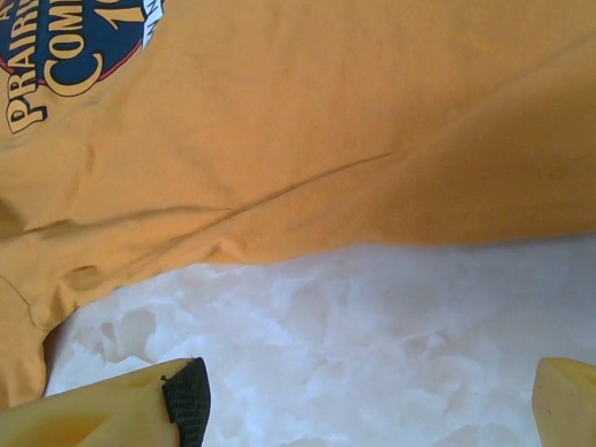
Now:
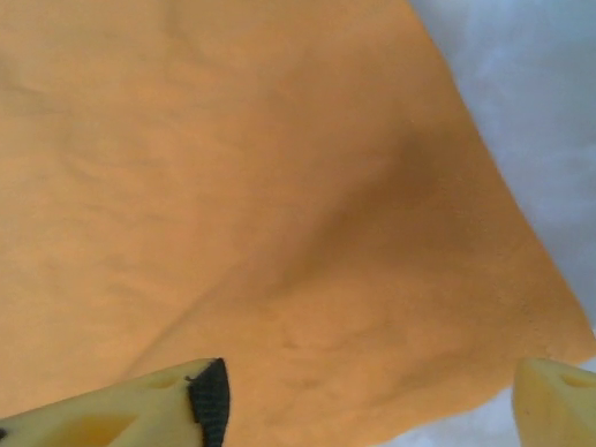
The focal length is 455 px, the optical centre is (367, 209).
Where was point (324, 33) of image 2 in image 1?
out of view
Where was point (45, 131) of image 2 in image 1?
out of view
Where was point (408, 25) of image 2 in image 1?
out of view
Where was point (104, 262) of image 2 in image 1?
[408, 83]
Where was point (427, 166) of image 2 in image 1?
out of view
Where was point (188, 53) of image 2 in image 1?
out of view
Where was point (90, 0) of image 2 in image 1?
out of view
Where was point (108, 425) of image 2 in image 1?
on the gripper
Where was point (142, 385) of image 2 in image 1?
on the gripper
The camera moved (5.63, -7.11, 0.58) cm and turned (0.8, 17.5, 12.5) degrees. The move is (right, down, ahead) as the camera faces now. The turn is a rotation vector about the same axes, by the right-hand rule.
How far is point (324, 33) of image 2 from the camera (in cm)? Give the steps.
In image 1: out of view, so can't triangulate
Depth by eye ≈ 19.5 cm
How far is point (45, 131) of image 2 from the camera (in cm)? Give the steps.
In image 1: out of view, so can't triangulate
Depth by eye ≈ 20.9 cm
